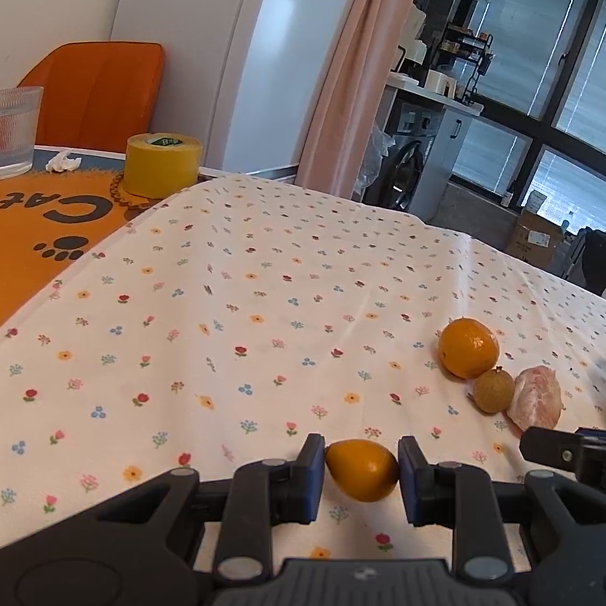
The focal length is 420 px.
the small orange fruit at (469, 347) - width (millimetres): 37
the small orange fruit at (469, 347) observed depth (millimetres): 246
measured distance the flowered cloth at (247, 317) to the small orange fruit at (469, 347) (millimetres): 133
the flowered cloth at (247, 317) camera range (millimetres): 243
